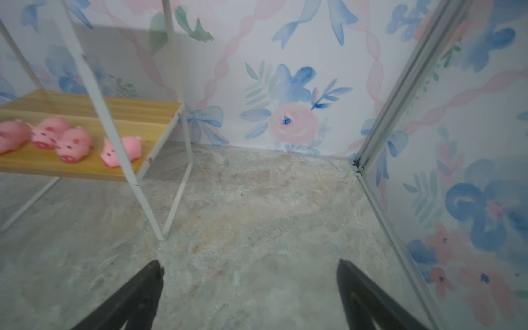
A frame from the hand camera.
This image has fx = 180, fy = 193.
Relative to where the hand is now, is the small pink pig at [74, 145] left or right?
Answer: left
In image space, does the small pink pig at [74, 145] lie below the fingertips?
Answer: no
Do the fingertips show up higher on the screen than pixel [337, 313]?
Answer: yes
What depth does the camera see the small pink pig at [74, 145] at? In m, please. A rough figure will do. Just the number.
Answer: 0.23
